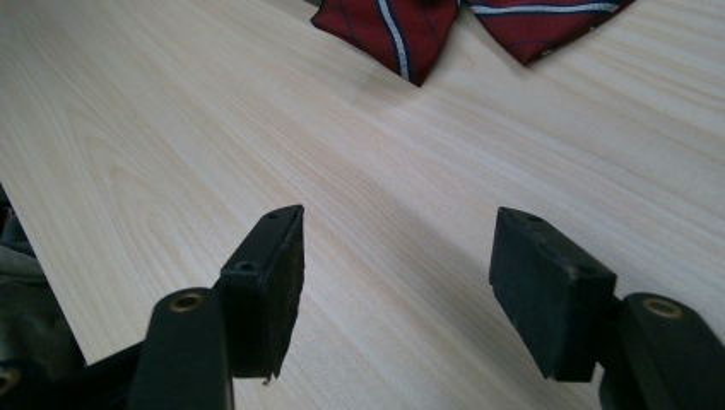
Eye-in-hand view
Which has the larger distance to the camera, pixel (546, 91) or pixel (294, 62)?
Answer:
That would be pixel (294, 62).
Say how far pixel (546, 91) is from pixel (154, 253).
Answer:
Just about 21 cm.
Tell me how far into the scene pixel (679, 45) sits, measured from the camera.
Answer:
Pixel (679, 45) sits about 15 cm away.
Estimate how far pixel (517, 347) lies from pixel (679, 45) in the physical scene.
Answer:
roughly 14 cm
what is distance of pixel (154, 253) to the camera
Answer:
Its depth is about 20 cm.
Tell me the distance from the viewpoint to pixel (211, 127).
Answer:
It's 22 cm away.
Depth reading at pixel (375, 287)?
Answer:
Close to 16 cm.
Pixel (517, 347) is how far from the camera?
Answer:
14 cm.
